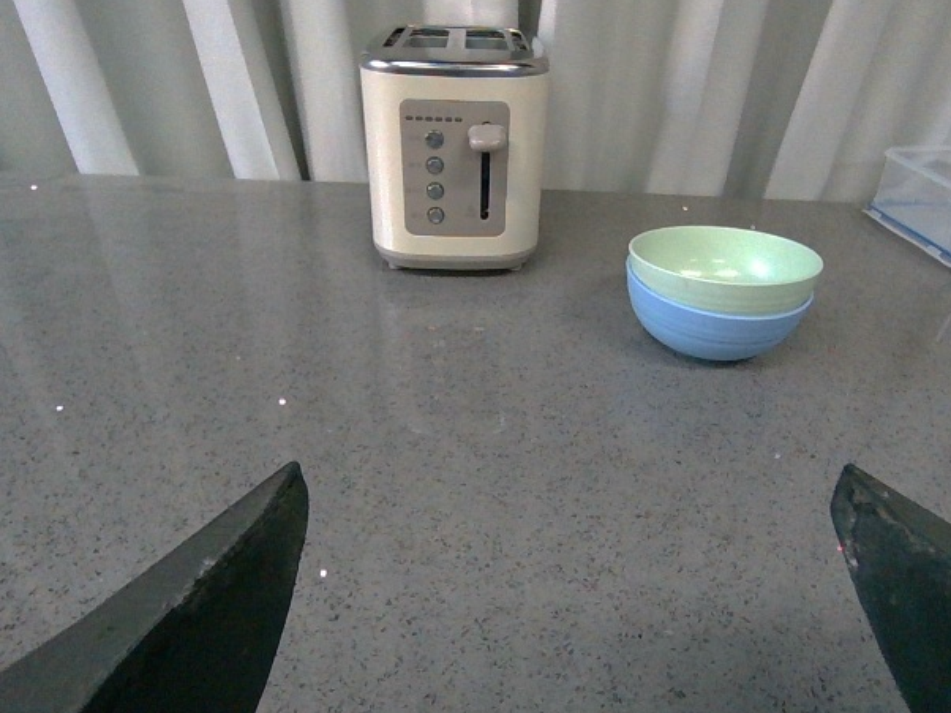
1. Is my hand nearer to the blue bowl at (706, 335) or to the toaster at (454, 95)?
blue bowl
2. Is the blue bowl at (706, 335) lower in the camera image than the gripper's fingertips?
no
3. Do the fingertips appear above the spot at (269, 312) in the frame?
no
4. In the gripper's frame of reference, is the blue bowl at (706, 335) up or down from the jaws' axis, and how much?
down by 0.134 m
